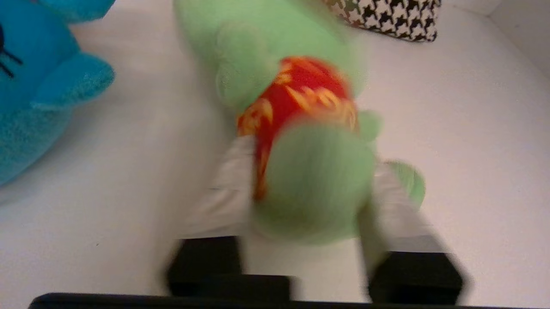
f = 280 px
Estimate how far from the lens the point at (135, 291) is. around 5.1 in
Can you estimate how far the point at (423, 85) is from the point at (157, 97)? around 11.9 in
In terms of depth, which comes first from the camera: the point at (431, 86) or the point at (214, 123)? the point at (214, 123)
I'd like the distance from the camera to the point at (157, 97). around 7.8 in
